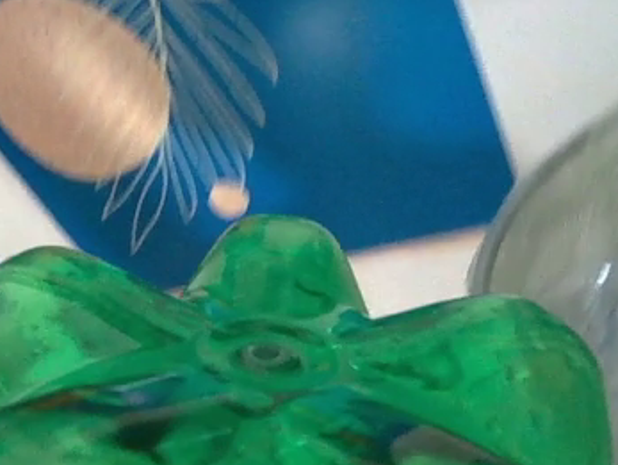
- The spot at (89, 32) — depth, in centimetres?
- 51.9 centimeters
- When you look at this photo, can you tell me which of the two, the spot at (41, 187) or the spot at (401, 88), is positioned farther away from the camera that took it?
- the spot at (41, 187)
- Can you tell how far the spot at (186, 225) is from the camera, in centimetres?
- 63.2 centimeters
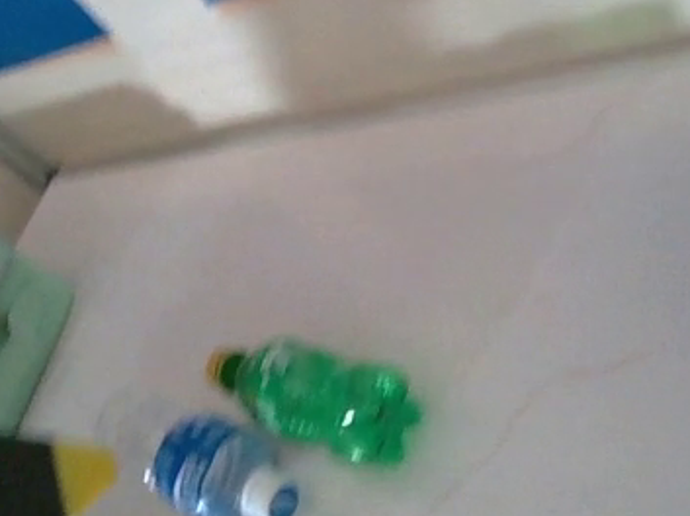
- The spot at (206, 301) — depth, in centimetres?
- 63.9 centimeters
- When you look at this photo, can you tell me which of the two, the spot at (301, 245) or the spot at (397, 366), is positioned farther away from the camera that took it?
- the spot at (301, 245)
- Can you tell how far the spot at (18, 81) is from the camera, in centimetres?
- 82.6 centimeters
